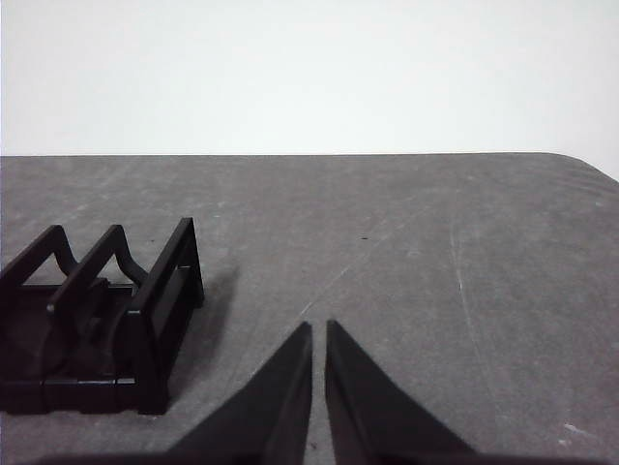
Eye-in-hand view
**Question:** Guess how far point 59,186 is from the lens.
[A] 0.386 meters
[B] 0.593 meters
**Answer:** B

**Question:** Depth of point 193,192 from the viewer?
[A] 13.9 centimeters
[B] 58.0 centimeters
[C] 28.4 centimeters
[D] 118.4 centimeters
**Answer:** B

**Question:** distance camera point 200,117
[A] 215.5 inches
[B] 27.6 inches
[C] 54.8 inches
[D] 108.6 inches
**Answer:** B

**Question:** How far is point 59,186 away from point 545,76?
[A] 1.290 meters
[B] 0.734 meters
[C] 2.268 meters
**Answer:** B

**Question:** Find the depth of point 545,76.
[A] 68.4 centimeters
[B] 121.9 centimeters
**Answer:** A

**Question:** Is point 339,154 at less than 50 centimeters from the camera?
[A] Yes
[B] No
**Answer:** B

